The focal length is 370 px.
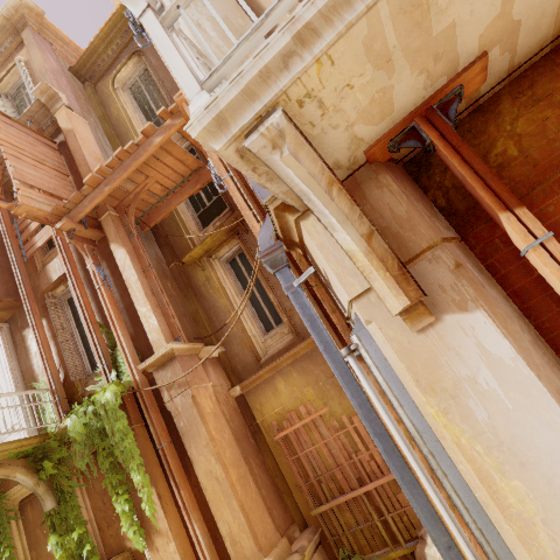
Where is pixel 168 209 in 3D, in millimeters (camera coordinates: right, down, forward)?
(-2983, -1869, 9970)

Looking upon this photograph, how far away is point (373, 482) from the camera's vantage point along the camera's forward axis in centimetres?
709

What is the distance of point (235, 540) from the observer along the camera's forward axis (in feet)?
21.0

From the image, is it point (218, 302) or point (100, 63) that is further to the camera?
point (100, 63)

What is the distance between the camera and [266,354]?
29.8ft

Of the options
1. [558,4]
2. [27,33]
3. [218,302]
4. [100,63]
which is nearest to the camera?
[558,4]

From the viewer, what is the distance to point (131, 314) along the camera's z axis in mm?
8612

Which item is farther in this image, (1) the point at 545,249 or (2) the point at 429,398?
(2) the point at 429,398

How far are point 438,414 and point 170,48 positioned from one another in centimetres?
252

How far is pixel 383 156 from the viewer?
2.56 metres

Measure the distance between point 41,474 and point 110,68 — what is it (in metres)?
12.4

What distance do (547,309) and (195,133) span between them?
2.32m

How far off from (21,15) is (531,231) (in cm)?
1568

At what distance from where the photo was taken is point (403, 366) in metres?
2.33

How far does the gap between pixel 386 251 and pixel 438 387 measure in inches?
34.1

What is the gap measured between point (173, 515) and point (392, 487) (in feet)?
14.1

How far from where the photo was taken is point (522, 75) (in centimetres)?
259

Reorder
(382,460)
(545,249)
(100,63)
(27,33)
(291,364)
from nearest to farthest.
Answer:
1. (545,249)
2. (382,460)
3. (291,364)
4. (27,33)
5. (100,63)

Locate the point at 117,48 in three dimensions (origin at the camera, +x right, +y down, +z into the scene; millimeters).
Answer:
(-5409, -7660, 12521)

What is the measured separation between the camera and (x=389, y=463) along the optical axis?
2.52 meters

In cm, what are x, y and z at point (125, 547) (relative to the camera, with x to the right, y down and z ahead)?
(-325, 563, 758)

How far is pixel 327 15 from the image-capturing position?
157 centimetres
